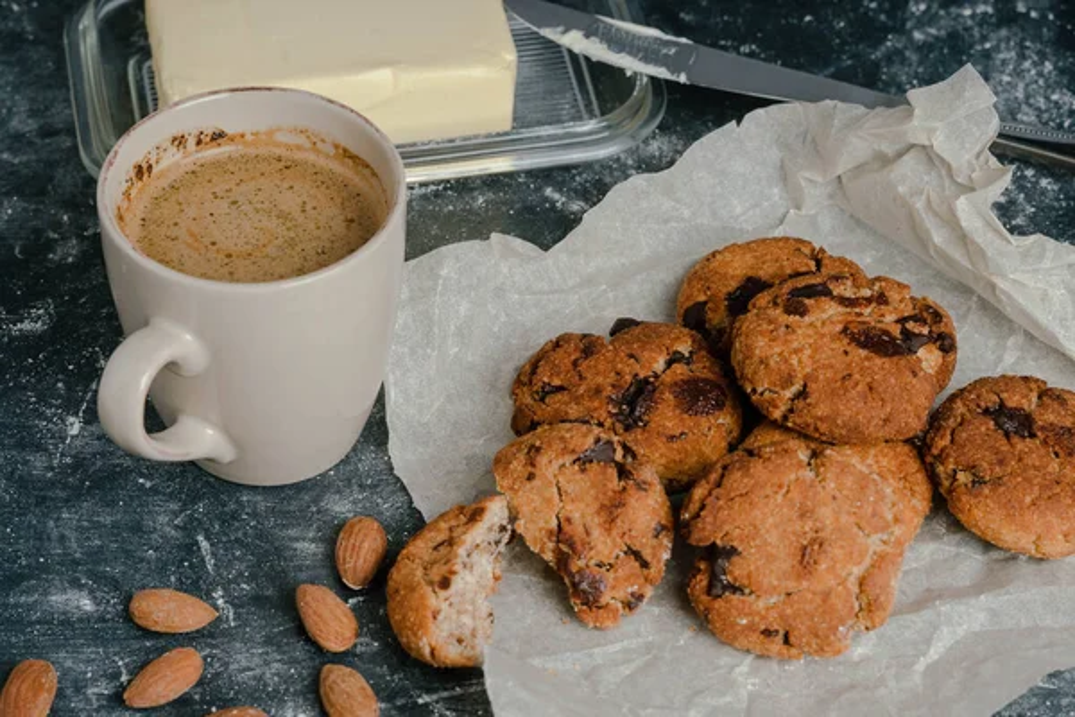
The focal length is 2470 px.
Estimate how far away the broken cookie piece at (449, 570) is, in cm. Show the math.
Edges: (486, 496), (450, 667)
True size ≈ 4.9 cm
Size in pixels = √((486 - 450)² + (667 - 496)²) = 175 px
Distance from the camera = focal length · true size / size in pixels = 2470 · 4.9 / 175 = 69.2 cm
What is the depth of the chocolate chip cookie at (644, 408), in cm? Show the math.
Edges: (512, 402), (741, 404)
True size ≈ 6.8 cm
Size in pixels = √((741 - 512)² + (404 - 402)²) = 229 px
Distance from the camera = focal length · true size / size in pixels = 2470 · 6.8 / 229 = 73.3 cm
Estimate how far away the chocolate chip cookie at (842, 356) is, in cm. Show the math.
Edges: (729, 356), (957, 356)
True size ≈ 6.7 cm
Size in pixels = 957 - 729 = 228 px
Distance from the camera = focal length · true size / size in pixels = 2470 · 6.7 / 228 = 72.6 cm
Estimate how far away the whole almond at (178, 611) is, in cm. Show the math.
Edges: (127, 611), (217, 611)
True size ≈ 2.6 cm
Size in pixels = 217 - 127 = 90 px
Distance from the camera = focal length · true size / size in pixels = 2470 · 2.6 / 90 = 71.4 cm
